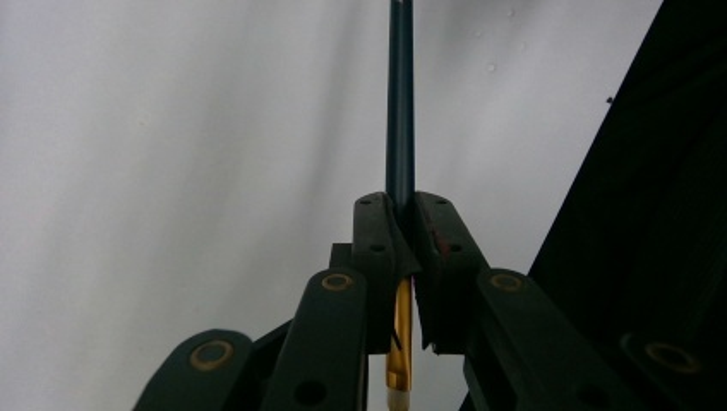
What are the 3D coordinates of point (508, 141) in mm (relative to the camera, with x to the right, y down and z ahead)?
(63, -28, 163)

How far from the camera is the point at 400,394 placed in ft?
0.290

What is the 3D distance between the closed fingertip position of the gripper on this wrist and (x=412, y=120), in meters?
0.037

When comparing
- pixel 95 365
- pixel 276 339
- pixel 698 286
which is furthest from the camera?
pixel 698 286

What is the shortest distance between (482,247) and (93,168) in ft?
0.562

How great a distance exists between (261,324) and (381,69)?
0.409 feet

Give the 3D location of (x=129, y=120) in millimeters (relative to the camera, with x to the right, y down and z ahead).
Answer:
(-96, -35, 151)

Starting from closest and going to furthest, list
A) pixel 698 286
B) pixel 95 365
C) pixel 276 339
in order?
pixel 276 339, pixel 95 365, pixel 698 286

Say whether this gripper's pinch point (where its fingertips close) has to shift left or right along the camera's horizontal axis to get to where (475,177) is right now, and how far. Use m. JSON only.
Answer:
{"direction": "right", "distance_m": 0.040}

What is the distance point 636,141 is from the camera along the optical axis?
0.179m

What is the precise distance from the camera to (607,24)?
157 mm

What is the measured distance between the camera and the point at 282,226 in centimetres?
16.3

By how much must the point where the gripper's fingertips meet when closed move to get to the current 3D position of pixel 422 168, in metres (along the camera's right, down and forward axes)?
(0.016, -0.024, 0.049)

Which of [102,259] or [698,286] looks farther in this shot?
[698,286]

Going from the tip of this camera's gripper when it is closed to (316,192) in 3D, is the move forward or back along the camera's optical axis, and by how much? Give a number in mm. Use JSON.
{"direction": "forward", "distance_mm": 48}

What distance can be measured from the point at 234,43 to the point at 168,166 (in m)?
0.057

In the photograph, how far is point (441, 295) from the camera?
0.073m

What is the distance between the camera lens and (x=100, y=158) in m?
0.153

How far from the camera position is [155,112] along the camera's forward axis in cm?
15.1

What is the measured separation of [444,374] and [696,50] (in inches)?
7.45

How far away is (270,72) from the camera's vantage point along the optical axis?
151 millimetres

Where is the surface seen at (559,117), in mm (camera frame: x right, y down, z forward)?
(86, -39, 162)

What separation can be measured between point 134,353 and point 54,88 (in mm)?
118

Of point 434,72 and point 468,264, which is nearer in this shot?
point 468,264

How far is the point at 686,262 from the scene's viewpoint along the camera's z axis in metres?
0.189

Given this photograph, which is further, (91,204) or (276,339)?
(91,204)

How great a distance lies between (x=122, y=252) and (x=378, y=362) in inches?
4.97
